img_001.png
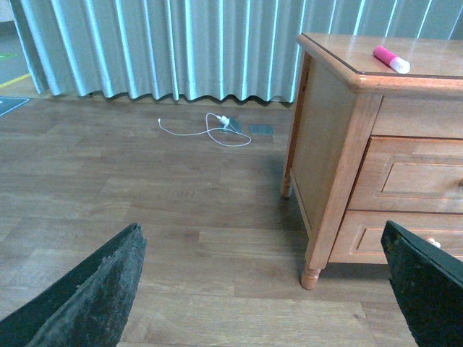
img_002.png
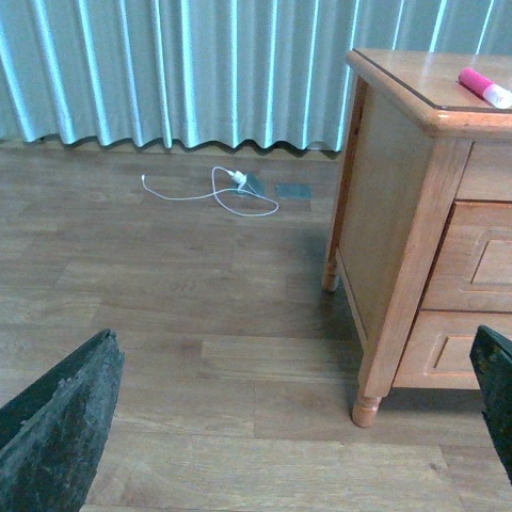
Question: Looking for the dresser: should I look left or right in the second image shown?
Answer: right

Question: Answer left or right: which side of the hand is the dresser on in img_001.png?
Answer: right

